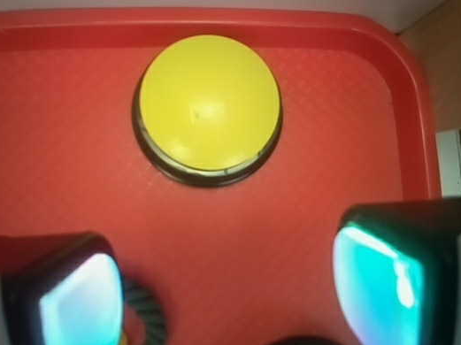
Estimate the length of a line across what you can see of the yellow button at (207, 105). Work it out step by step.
Real span ≈ 8.1 cm
Opposite edges: (207, 34), (207, 187)
Apparent span = 187 - 34 = 153 px
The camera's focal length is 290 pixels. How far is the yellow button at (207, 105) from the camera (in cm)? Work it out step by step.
Distance = focal length · real span / apparent span = 290 · 8.1 / 153 = 15.4 cm
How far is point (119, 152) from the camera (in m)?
0.17
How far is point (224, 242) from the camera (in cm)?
17.1
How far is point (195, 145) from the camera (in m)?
0.14
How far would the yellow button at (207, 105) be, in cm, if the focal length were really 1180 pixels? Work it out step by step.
Distance = focal length · real span / apparent span = 1180 · 8.1 / 153 = 62.5 cm
